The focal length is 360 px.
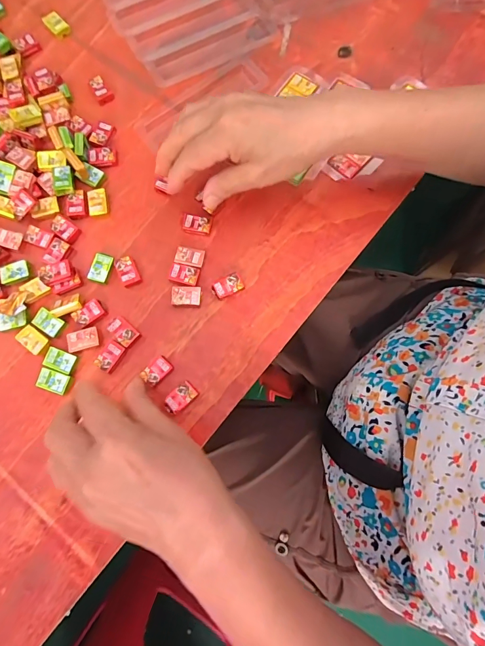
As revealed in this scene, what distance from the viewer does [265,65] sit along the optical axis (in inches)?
14.64

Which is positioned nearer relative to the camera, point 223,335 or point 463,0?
point 223,335

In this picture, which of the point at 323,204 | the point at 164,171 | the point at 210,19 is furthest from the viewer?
the point at 210,19

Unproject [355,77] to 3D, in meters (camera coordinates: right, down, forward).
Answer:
(0.113, -0.246, 0.364)

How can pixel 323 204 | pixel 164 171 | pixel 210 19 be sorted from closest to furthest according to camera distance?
pixel 164 171
pixel 323 204
pixel 210 19

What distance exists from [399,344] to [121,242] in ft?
0.921

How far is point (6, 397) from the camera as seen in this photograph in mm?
307

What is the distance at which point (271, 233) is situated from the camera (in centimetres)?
33.8

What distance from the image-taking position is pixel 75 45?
0.380m

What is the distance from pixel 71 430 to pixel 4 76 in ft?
1.177

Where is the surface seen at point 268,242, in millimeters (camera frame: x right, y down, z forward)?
(24, -74, 337)

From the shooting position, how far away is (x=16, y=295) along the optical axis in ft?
1.031

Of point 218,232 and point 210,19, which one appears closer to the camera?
point 218,232

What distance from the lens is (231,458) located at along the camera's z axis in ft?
1.211

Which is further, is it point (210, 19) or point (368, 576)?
point (210, 19)

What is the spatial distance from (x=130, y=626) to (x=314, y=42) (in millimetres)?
851

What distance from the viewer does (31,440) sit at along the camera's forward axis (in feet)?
0.980

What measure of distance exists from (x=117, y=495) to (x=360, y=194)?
0.317 metres

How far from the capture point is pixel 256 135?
0.255 metres

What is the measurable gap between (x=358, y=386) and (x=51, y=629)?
311 mm

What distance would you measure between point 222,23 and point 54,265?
307 mm

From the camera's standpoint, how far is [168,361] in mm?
309

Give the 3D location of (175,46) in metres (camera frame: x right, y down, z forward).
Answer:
(-0.069, -0.285, 0.376)
